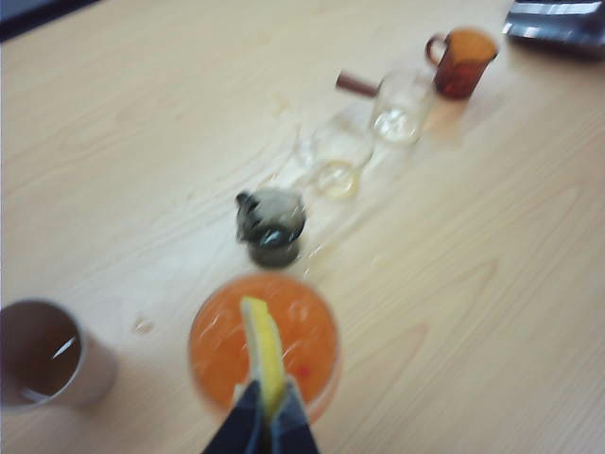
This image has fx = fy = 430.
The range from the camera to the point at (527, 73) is 55.5 centimeters.
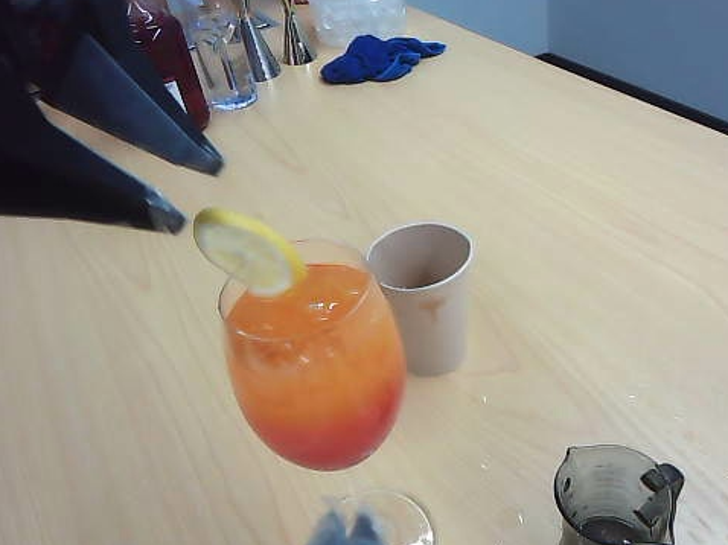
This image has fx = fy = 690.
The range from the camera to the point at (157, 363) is 57.0 centimeters.
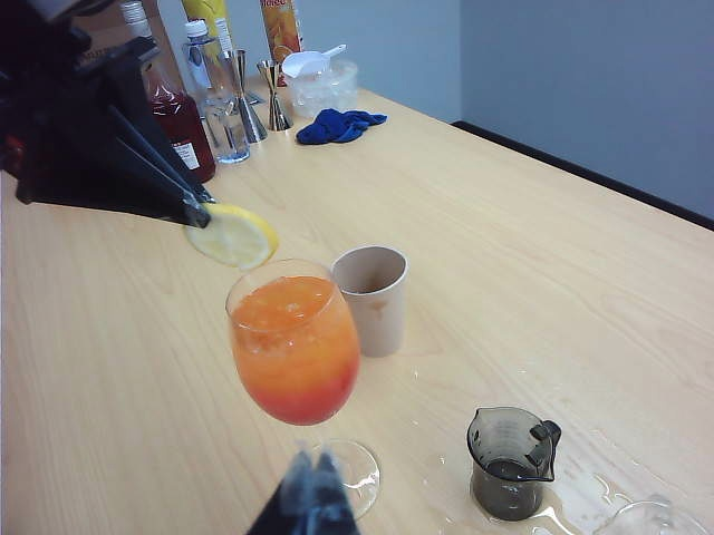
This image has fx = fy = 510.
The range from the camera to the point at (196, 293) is 63.5 centimeters.
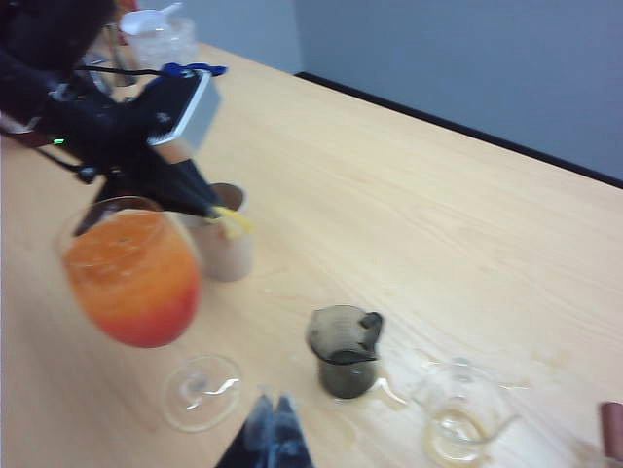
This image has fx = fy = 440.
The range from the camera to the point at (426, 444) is 35.4 centimeters.
